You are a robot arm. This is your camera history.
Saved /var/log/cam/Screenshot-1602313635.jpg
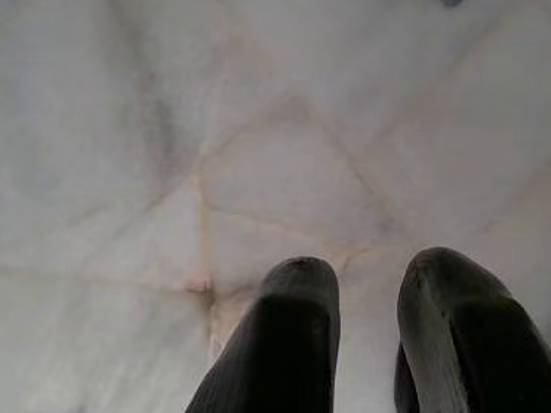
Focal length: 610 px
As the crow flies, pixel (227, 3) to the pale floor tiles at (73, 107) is 8.9 in.
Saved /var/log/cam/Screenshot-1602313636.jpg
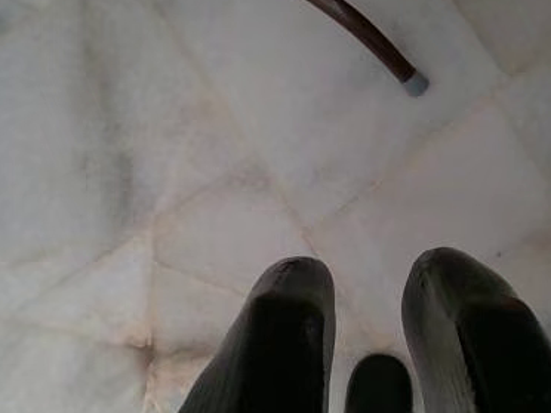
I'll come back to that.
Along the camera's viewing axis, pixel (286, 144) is 28.0 in out.
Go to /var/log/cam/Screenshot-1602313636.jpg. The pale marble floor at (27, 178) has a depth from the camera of 29.5 in.
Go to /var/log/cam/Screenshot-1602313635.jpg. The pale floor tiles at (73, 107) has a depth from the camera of 30.2 in.
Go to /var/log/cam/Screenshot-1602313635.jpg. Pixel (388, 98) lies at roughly 26.5 in from the camera.
